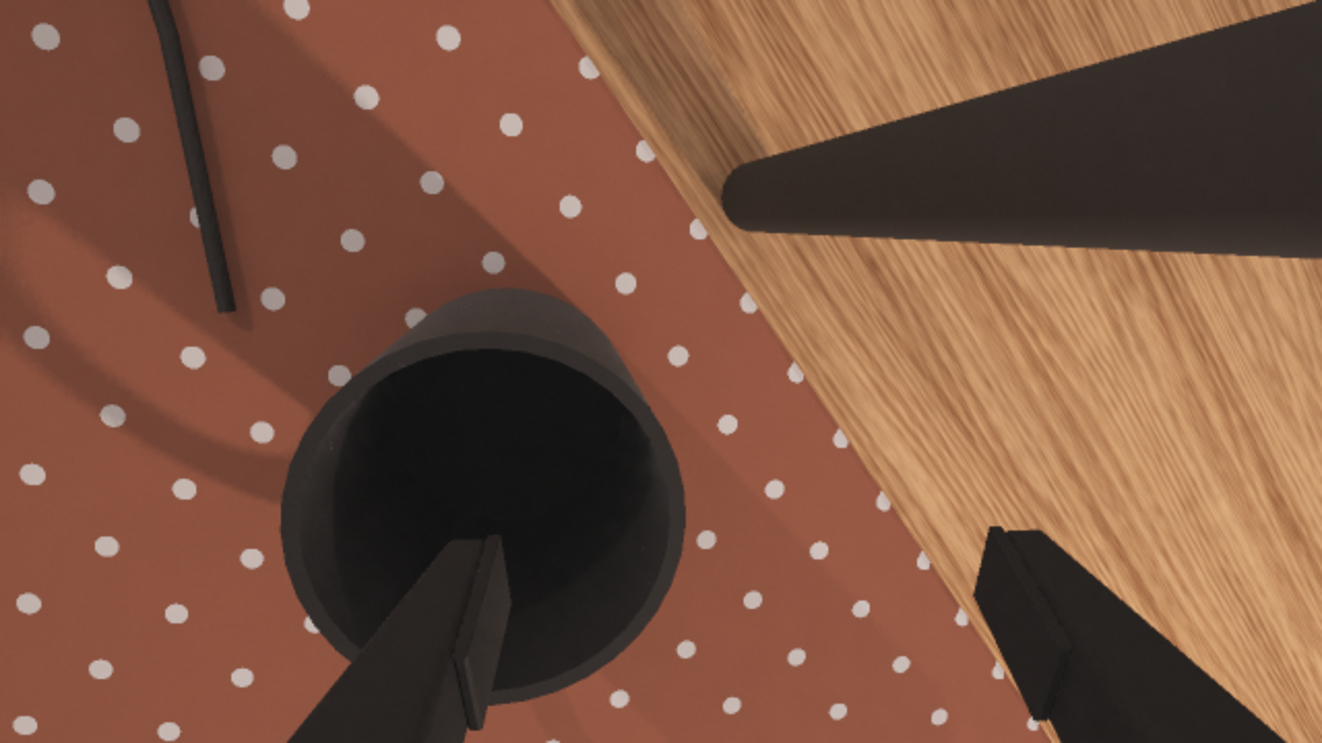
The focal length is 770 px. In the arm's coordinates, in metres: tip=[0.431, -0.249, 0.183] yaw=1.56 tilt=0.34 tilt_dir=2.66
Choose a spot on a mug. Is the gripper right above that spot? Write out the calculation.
Mug: pixel (492, 475)
Going straight down, the gripper lands at: (637, 387)
Error right in the image ≈ -0.043 m
Error up in the image ≈ -0.022 m
Image right, in the arm's axes = (cos(yaw), sin(yaw)) = (cos(1.56), sin(1.56)) = (0.011, 1.000)
Image up, in the arm's axes = (-sin(yaw), cos(yaw)) = (-1.000, 0.011)
Move = error right · image right + error up · image up = -0.043 · (0.011, 1.000) + (-0.022) · (-1.000, 0.011) = (0.022, -0.043) m
Target = tip + move = (0.431, -0.249) + (0.022, -0.043) = (0.453, -0.292) m
Distance to move = √(0.022² + (-0.043)²) = 0.048 m
Lined up (within 0.02 m)? 0.048 ≥ 0.02, so no
